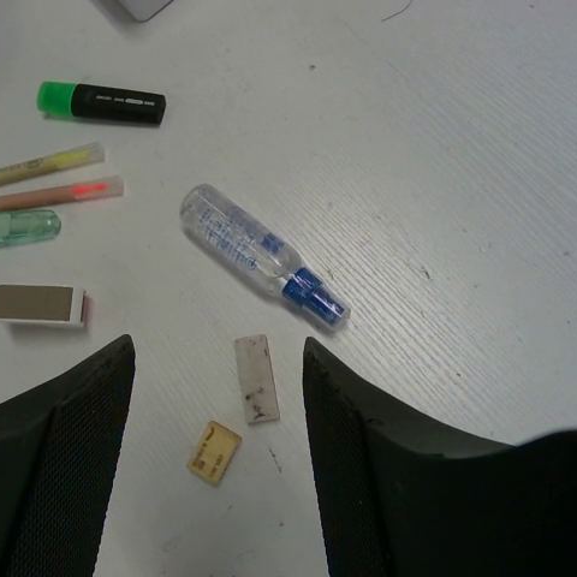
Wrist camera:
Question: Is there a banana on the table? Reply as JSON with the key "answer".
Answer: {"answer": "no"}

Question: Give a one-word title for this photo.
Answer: Tabletop

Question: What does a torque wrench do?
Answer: It tightens a bolt or nut to a chosen torque.

Question: how long the tan block at (x=214, y=452) is, in m? Leave out the unit.
Answer: 0.035

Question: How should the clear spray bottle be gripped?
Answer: Gently, around its body

Question: How far does the camera sit from the teal tube at (x=9, y=228), in m? Leave out the unit.
Answer: 0.360

Question: Tell which is farther away: the brown-topped white block at (x=35, y=304) or the pink pen at (x=53, y=195).
Answer: pink pen

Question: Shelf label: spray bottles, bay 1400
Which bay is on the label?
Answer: Bay 1400

Question: Would you mind estimating how wide the tan block at (x=214, y=452) is, in m? Leave out the unit.
Answer: 0.022

